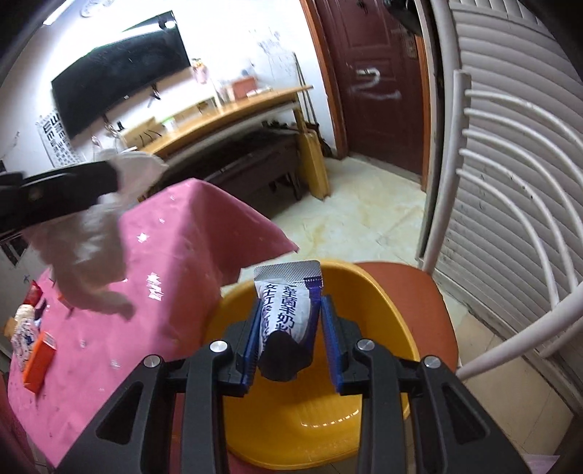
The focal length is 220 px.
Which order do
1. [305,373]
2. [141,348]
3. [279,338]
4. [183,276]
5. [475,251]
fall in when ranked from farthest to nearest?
1. [475,251]
2. [305,373]
3. [183,276]
4. [141,348]
5. [279,338]

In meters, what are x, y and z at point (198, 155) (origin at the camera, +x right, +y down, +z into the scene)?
(-0.600, -0.593, 1.249)

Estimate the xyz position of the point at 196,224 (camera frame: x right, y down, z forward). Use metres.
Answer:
(-0.108, -0.028, 0.237)

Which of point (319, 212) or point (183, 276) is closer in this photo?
point (183, 276)

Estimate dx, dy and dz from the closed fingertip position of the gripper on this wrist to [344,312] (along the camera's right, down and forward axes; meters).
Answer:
(0.073, 0.054, 0.174)

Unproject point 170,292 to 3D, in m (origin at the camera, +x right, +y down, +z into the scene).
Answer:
(-0.094, 0.034, 0.152)

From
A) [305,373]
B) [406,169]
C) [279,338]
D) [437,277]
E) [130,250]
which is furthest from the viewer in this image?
[406,169]

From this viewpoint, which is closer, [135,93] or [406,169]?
[135,93]

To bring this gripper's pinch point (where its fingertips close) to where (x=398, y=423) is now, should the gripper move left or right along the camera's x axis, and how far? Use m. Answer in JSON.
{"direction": "right", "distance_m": 0.027}

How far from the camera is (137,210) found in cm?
27.3

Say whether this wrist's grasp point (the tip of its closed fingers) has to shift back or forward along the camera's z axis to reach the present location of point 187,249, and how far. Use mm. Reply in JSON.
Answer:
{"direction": "forward", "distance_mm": 67}

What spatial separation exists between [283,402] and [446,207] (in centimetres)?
46.3

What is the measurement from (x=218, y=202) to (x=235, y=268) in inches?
4.70

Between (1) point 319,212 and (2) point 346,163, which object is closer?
(1) point 319,212

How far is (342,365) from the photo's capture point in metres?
0.07

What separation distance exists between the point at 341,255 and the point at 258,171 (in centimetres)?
63.3

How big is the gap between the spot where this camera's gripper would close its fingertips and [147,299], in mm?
112

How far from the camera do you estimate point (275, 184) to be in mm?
1676

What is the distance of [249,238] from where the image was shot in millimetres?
357

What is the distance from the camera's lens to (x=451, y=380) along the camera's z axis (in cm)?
5.1

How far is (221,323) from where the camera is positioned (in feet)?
0.83

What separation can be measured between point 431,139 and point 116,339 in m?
0.77

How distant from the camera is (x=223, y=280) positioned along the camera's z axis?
35.6 centimetres

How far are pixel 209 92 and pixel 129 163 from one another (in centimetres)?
165.5

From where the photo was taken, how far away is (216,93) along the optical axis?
1.25 metres

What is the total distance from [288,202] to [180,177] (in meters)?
0.75

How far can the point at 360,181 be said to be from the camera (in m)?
1.52
